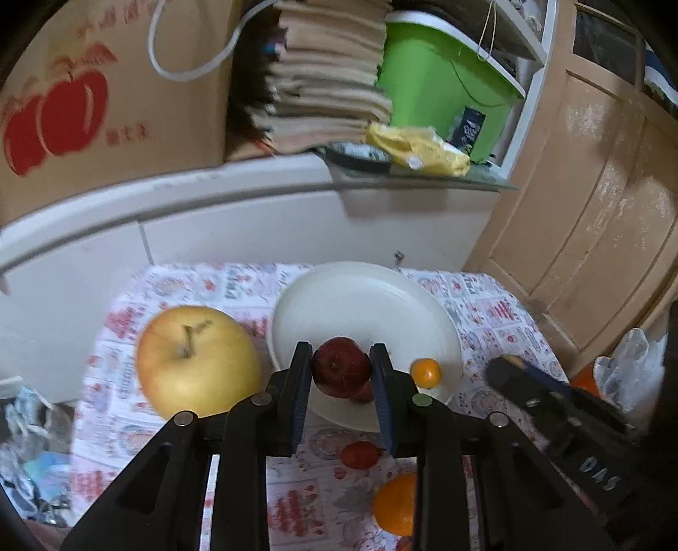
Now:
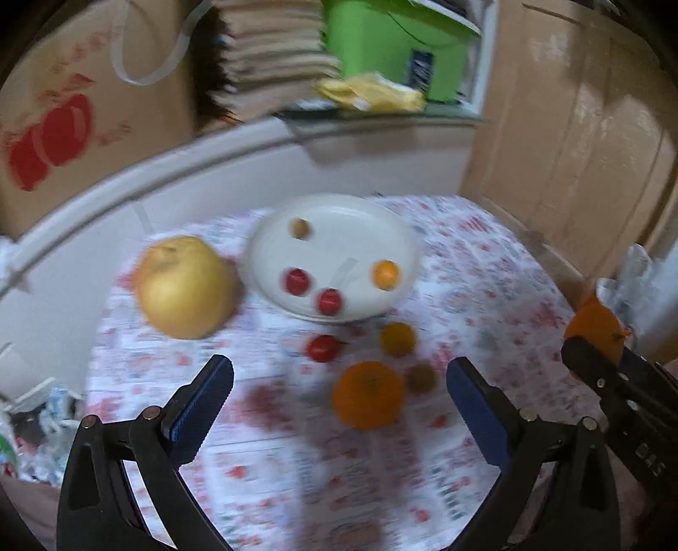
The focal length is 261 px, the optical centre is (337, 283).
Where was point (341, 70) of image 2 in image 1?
[390, 114]
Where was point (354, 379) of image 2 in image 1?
[402, 497]
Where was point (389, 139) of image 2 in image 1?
[423, 199]
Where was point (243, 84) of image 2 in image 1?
[286, 107]
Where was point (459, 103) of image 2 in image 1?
[488, 164]
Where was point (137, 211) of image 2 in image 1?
[142, 236]
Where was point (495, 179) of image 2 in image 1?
[507, 244]
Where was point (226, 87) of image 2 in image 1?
[267, 106]
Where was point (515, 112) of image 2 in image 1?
[539, 180]
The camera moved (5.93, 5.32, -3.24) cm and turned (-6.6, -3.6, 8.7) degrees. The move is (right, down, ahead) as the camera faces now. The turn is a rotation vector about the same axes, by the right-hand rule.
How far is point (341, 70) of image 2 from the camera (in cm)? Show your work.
Match in image 1: (390, 114)
Lens distortion: too large to triangulate
Estimated depth ≈ 36.7 cm
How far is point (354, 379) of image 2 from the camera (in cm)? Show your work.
Match in image 1: (402, 497)
Lens distortion: too large to triangulate
Estimated depth ≈ 16.9 cm
